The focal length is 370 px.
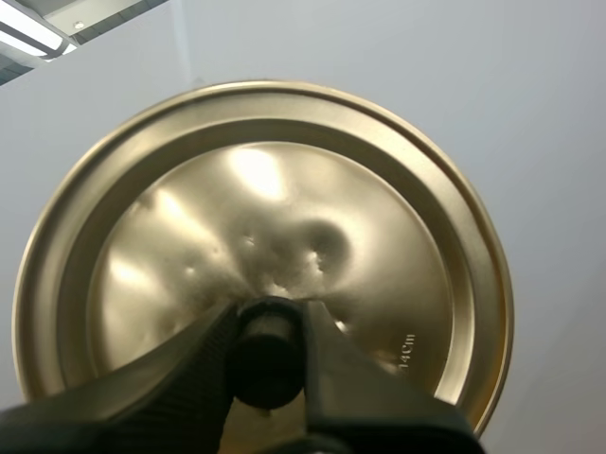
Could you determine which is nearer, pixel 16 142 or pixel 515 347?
pixel 16 142

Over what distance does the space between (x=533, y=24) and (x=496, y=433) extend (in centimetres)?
47.0

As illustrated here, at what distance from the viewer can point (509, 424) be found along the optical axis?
452 mm

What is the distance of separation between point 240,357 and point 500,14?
41.6 centimetres

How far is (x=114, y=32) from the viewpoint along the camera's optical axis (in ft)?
1.181

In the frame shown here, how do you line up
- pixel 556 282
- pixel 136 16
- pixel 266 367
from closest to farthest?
pixel 266 367 → pixel 136 16 → pixel 556 282

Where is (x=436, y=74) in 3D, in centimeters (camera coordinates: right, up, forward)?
(12.8, 15.4, 37.0)

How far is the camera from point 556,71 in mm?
373

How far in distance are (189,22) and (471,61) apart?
0.934 feet

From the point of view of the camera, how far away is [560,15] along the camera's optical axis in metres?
0.365

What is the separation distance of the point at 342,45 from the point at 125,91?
223 millimetres

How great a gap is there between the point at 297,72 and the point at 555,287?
372mm

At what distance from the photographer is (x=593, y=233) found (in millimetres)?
408

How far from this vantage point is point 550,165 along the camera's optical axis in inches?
15.23

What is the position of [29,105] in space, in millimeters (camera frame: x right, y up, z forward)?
(-281, 121, 365)

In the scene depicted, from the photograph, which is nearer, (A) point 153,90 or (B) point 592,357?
(A) point 153,90

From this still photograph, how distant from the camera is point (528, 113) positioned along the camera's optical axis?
0.377 m

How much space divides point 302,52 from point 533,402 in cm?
49.1

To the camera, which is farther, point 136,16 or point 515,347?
point 515,347

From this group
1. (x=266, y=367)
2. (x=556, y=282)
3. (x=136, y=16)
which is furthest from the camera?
(x=556, y=282)

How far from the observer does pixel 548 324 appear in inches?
16.77

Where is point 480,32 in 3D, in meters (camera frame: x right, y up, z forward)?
(0.171, 0.194, 0.366)

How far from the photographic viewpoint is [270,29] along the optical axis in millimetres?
367
